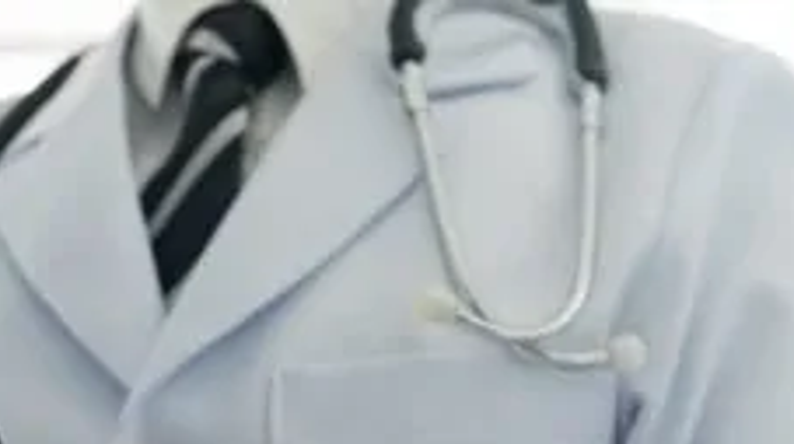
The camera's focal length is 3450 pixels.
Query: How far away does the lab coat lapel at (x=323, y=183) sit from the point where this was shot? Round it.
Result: 1.3 m
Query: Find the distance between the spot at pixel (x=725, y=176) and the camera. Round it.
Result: 1.3 m
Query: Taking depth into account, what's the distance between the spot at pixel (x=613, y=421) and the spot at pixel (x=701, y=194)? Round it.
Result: 0.1 m
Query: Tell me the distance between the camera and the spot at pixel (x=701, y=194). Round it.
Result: 1.3 m
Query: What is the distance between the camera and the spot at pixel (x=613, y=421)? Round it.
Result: 1.3 m
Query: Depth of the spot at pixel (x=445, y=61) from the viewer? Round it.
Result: 1.3 m
